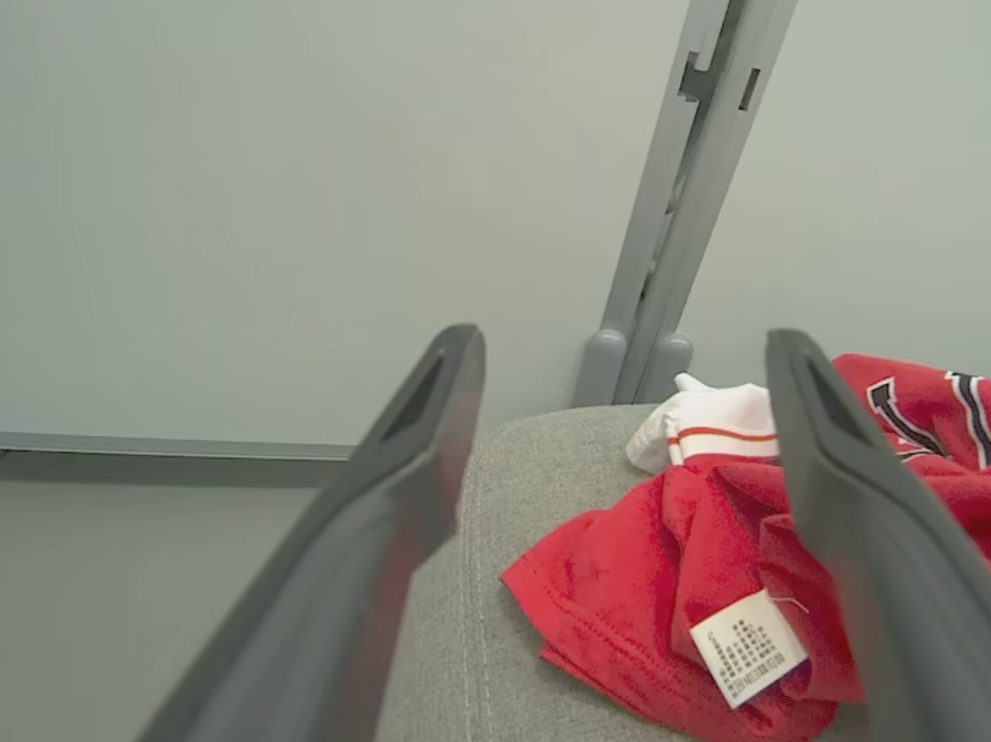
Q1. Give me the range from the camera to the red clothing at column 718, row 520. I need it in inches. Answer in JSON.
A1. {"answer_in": 10.0}

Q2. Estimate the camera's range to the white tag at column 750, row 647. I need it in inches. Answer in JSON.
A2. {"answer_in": 8.6}

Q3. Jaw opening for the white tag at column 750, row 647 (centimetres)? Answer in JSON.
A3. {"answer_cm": 2.9}

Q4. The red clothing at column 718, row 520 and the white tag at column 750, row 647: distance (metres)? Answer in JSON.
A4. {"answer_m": 0.046}

